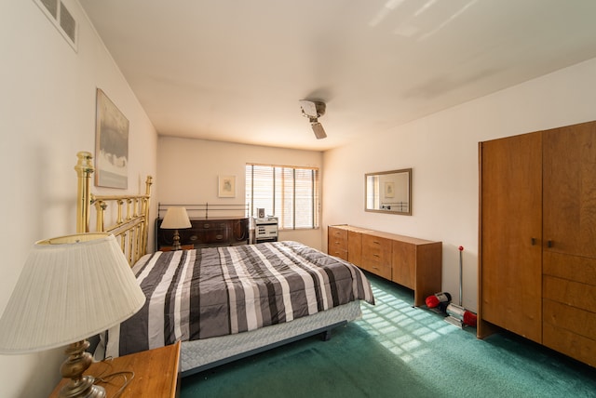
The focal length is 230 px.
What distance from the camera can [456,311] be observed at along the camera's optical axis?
2.68 m

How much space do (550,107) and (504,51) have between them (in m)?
0.87

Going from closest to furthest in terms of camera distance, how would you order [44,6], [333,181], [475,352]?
1. [44,6]
2. [475,352]
3. [333,181]

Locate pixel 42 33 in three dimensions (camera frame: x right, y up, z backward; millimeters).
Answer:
(-1137, 735, -1043)

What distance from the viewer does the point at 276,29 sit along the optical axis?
1.62 metres

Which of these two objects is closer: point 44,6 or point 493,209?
point 44,6

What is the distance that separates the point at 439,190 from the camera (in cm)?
320

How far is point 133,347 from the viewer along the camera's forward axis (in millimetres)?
1522

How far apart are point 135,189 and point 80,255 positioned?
7.78 feet

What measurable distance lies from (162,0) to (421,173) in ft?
11.2

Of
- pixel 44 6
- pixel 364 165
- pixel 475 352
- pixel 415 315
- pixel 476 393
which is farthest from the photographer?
pixel 364 165

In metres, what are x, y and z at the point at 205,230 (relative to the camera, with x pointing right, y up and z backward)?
(-1.61, -0.54, -4.08)

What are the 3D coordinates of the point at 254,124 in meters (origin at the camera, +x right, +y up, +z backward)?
(-0.67, 1.17, -3.65)

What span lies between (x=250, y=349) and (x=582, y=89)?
11.7ft

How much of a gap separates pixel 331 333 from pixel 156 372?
169cm

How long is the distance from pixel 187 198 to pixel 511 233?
15.6 ft

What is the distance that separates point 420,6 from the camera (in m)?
1.44

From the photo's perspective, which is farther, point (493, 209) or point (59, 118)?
point (493, 209)

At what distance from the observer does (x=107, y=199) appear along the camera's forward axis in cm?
171

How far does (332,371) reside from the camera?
190 cm

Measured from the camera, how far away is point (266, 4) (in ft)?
4.64

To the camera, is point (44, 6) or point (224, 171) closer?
point (44, 6)

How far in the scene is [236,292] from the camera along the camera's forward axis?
1.86m
